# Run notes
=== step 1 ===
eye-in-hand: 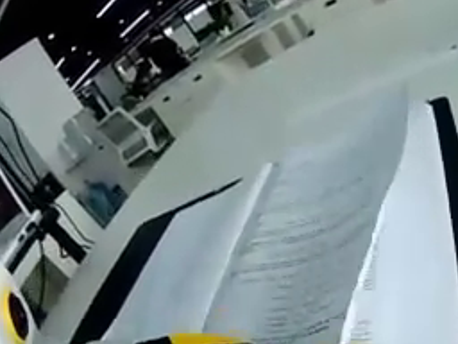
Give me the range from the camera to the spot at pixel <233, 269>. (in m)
0.30
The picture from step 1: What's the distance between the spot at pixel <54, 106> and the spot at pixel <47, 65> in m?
0.64
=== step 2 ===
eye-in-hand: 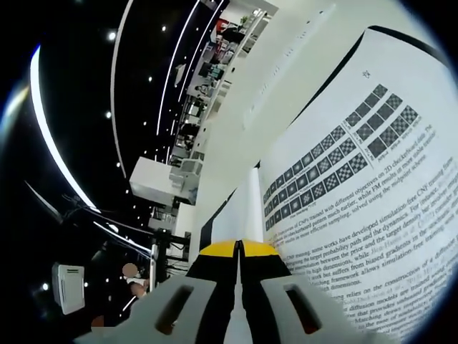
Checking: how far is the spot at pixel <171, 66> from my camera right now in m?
3.71
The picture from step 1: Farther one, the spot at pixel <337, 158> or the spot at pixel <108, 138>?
spot at pixel <108, 138>
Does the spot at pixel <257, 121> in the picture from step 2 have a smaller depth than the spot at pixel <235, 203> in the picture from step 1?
yes
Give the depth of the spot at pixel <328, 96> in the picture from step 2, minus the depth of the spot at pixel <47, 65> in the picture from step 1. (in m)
-4.36
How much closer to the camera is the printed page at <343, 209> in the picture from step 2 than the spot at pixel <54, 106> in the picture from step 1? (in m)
4.25
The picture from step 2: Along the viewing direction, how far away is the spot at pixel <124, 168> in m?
3.48
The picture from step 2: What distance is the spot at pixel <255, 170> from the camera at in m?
0.16
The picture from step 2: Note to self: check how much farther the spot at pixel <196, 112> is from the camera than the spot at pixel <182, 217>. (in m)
3.47
